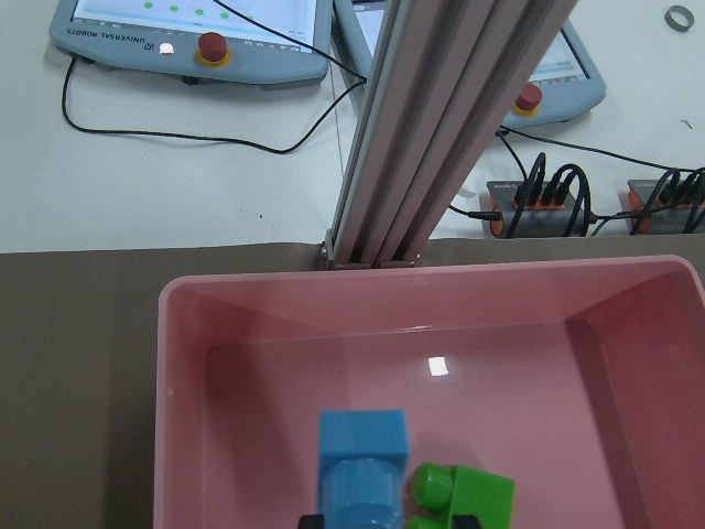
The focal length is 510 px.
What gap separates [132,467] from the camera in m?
0.319

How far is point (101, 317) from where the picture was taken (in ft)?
1.160

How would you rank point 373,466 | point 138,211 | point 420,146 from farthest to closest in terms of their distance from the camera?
point 138,211 → point 420,146 → point 373,466

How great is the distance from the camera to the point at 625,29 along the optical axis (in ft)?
2.394

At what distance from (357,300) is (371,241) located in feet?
0.154

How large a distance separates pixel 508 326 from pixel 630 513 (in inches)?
5.93

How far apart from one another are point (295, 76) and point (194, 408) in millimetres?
395

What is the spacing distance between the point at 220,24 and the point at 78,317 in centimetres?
38.5

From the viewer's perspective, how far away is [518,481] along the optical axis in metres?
0.352

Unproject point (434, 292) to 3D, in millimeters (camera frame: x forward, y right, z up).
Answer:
(318, 51, -16)

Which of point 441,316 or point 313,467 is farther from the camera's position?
point 441,316

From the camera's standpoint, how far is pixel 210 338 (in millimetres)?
344

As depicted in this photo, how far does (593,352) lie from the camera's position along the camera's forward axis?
0.400 m

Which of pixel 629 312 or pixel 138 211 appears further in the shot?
pixel 138 211

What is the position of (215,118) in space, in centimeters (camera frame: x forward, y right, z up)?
(56.4, -15.1, 16.4)

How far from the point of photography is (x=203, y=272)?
1.239 feet

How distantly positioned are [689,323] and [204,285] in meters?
0.297

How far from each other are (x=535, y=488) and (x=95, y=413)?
298 millimetres

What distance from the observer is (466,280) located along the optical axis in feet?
1.008

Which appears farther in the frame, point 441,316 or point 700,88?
point 700,88

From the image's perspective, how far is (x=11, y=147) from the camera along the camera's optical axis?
512 mm

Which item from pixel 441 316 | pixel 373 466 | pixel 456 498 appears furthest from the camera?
pixel 441 316

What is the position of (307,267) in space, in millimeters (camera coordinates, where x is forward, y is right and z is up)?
(389, -34, 0)
